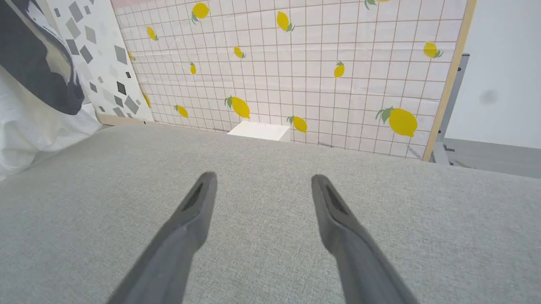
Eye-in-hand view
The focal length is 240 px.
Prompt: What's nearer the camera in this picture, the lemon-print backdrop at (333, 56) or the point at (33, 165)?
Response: The point at (33, 165)

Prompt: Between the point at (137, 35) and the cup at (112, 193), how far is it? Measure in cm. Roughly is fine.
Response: I'd need a view that shows the cup, and this one doesn't.

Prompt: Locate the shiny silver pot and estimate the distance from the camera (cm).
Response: I don't see a shiny silver pot.

